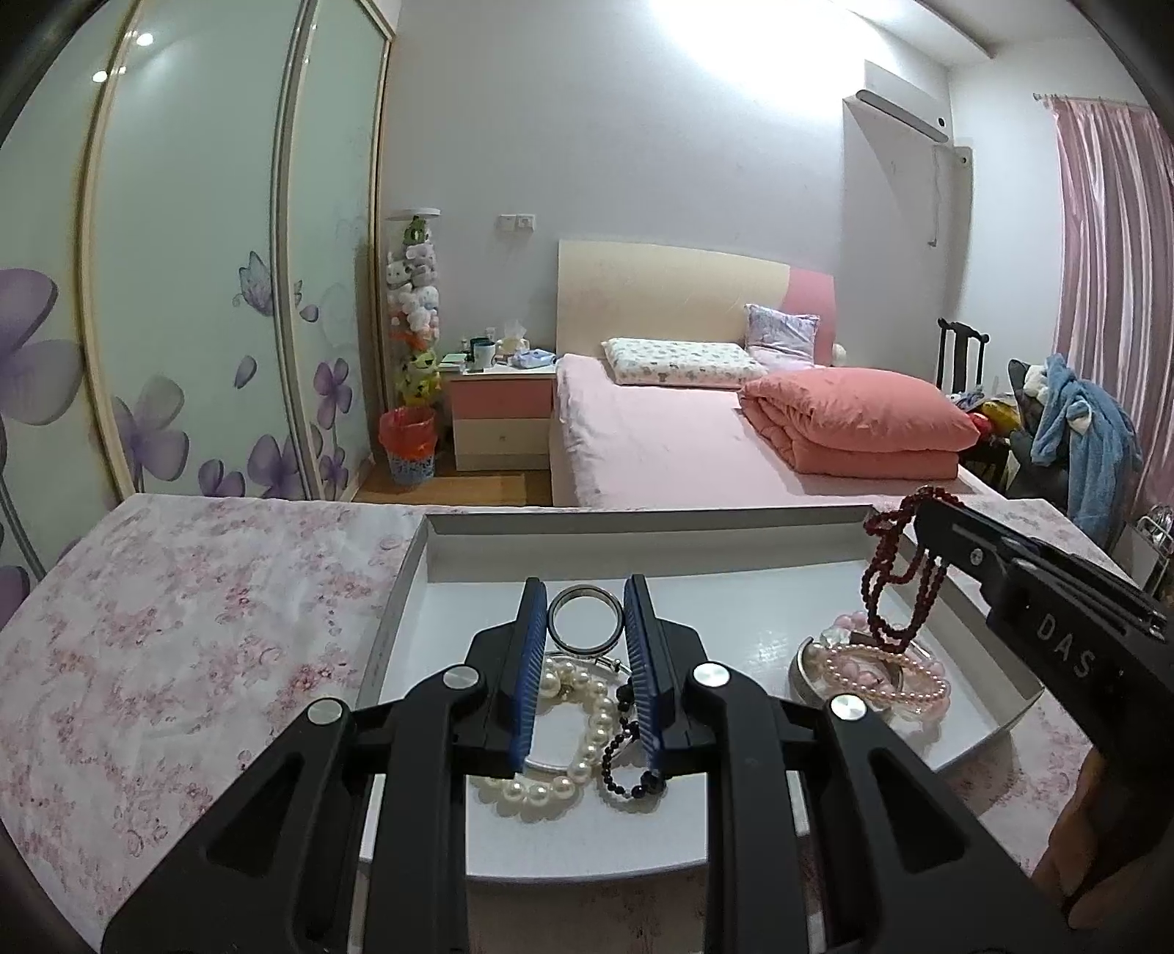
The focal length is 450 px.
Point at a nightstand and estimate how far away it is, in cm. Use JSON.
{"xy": [503, 405], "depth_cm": 189.2}
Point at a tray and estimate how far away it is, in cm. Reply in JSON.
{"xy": [756, 581], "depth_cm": 27.3}
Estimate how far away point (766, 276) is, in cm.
200.7
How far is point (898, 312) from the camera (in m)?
2.188
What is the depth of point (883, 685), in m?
0.170
